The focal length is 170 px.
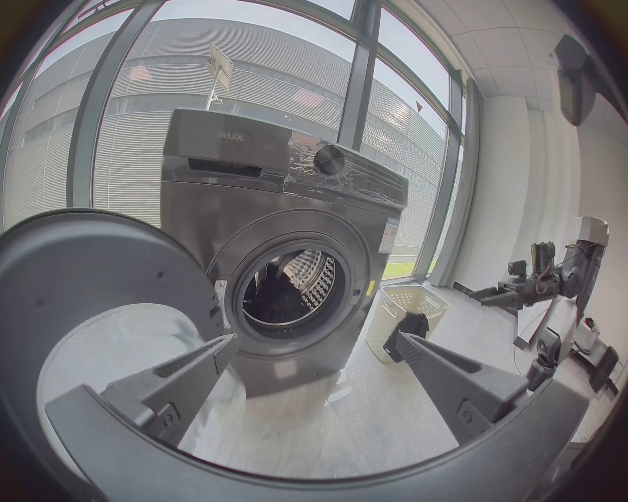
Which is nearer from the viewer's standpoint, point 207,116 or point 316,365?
point 207,116

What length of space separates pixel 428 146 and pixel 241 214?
6.504 feet

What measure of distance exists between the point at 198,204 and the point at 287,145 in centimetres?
18.1

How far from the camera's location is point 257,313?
513 mm

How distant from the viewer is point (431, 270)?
6.297ft

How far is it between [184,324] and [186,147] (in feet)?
0.84

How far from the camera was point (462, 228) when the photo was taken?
169.2cm

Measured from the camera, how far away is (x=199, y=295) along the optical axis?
8.64 inches

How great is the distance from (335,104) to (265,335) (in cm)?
124.8

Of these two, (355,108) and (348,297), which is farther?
(355,108)

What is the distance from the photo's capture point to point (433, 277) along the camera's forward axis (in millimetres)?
1899

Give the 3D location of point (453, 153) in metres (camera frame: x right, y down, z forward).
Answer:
(1.640, -1.135, 1.462)

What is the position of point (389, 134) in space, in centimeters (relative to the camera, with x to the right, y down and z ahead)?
(58.1, -89.2, 107.7)

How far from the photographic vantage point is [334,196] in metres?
0.34

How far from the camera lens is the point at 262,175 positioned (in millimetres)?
267

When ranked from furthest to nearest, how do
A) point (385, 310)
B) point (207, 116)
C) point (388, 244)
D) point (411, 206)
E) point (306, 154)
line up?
point (411, 206), point (385, 310), point (388, 244), point (306, 154), point (207, 116)

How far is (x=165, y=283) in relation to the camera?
152 millimetres

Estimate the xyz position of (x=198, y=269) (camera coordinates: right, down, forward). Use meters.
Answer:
(-0.162, 0.026, 0.210)

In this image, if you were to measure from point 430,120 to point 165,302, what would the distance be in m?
2.31

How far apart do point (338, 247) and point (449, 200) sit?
1.97 meters

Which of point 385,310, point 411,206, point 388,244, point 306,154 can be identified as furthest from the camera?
point 411,206

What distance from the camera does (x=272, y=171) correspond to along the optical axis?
269 millimetres

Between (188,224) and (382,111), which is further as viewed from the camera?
(382,111)
